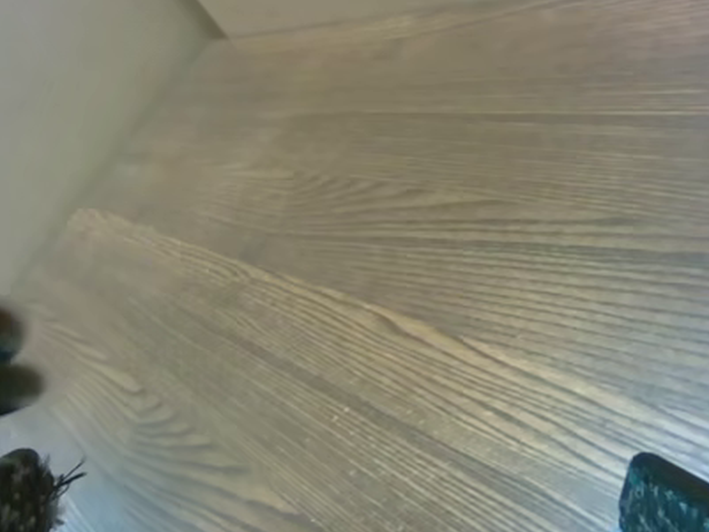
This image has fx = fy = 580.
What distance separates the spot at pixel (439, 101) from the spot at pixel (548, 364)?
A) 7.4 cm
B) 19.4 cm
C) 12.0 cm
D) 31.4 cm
D
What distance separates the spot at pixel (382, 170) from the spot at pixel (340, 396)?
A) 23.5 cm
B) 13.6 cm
A
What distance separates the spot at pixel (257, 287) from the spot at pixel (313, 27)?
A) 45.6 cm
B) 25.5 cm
A
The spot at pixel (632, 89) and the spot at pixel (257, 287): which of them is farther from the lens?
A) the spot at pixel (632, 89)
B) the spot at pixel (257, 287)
B
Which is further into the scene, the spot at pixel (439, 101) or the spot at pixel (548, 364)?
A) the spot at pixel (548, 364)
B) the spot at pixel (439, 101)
B
